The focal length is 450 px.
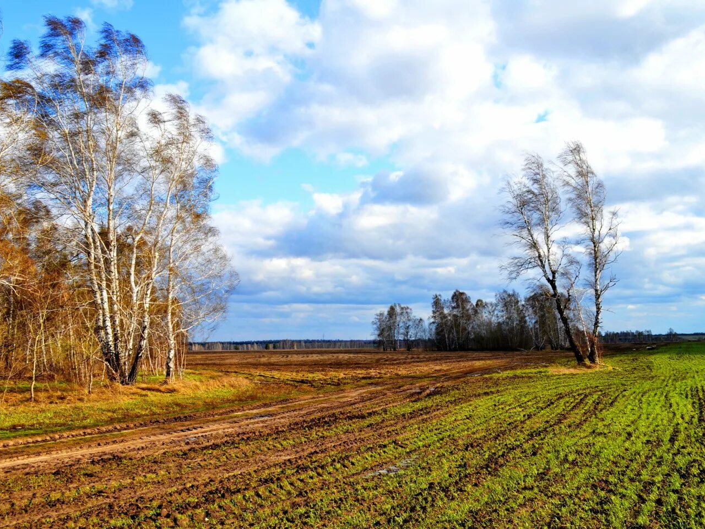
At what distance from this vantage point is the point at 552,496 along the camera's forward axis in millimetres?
6462

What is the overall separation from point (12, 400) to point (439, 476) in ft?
52.3

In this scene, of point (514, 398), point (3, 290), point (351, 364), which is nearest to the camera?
point (514, 398)

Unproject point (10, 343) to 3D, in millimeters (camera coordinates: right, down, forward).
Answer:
(-13446, 3096, 18178)

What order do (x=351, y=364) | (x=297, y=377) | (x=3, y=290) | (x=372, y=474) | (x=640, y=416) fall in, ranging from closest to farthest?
(x=372, y=474), (x=640, y=416), (x=3, y=290), (x=297, y=377), (x=351, y=364)

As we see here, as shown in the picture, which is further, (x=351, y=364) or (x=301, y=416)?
(x=351, y=364)

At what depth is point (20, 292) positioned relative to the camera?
17.8 metres

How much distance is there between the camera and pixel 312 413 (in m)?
14.5

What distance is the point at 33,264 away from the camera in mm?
19205

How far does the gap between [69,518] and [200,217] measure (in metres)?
20.3

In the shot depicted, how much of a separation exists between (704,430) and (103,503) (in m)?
12.2

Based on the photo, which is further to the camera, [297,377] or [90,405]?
[297,377]

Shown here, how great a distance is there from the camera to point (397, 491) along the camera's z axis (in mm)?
6872

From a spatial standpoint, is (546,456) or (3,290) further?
(3,290)

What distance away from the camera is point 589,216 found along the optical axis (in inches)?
1159

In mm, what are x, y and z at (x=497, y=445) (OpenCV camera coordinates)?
(3022, 3776, 9319)

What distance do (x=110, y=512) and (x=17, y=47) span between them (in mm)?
20133

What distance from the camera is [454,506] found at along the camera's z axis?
245 inches

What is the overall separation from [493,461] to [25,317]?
60.5 feet

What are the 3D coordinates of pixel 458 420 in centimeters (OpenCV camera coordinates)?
(285, 419, 1201)

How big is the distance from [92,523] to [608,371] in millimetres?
28400

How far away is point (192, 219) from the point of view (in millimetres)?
24520

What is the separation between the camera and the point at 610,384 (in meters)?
19.2
